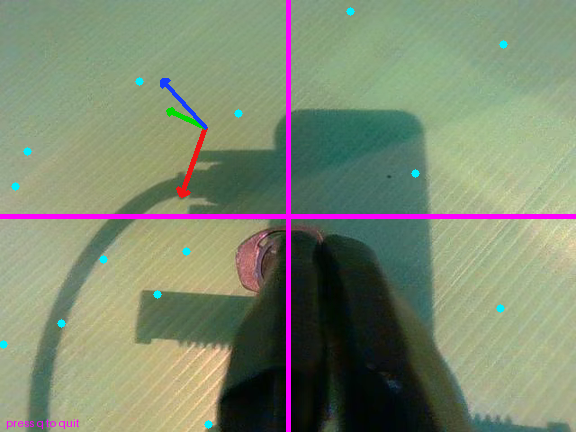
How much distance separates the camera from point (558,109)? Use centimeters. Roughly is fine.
13

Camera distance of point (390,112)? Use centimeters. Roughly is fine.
13

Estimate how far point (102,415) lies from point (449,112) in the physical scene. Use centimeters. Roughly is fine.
15

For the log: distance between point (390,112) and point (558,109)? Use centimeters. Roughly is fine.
6

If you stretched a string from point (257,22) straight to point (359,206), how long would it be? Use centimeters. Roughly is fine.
9

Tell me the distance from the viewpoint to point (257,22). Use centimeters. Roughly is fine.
15

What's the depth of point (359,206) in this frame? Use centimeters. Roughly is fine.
12

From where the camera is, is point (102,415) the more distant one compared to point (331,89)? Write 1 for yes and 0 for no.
0

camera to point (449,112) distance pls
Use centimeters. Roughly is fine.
13

